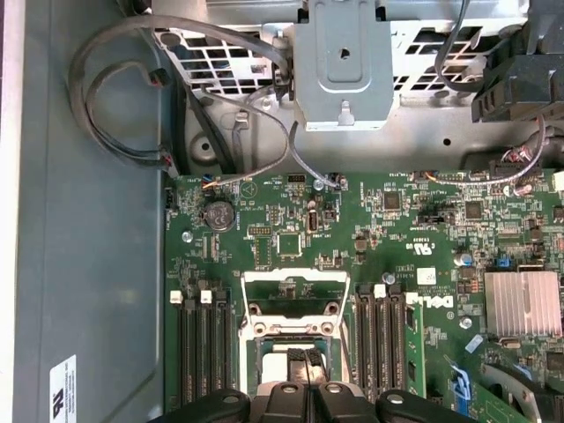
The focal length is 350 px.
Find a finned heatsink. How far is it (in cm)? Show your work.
Location: (522, 304)
Endpoints: (522, 271), (524, 335)
Size in the image = sqrt((524 - 522)**2 + (335 - 271)**2) = 64 px
Real size ~ 4.3 cm
Distance = focal length * real size / size in the image = 350 * 4.3 / 64 = 23.5 cm
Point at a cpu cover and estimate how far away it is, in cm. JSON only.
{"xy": [295, 274], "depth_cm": 24.6}
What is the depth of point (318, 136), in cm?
26.9
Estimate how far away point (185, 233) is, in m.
0.249
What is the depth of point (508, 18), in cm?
17.6
